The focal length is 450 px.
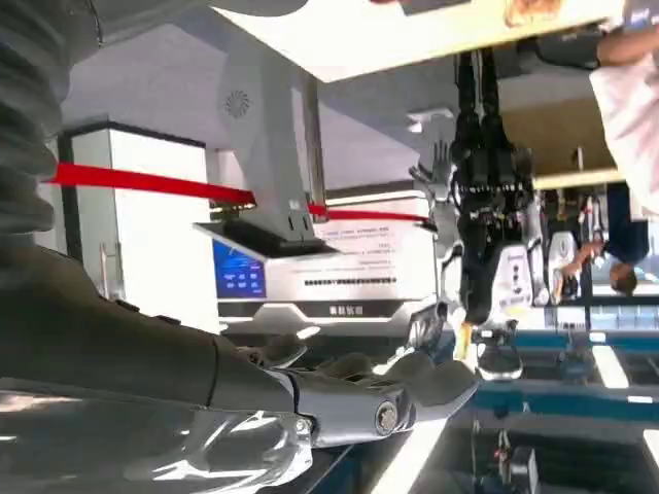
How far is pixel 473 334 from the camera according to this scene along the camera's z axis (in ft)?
7.155

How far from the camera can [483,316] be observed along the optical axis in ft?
6.528

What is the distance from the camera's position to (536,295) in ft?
7.035

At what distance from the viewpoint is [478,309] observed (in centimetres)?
199.6

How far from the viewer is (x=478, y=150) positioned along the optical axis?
6.687 feet

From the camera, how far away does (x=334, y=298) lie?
7912 millimetres

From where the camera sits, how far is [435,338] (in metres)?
5.690

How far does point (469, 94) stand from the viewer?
2.055 metres

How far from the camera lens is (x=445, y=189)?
6.521 feet
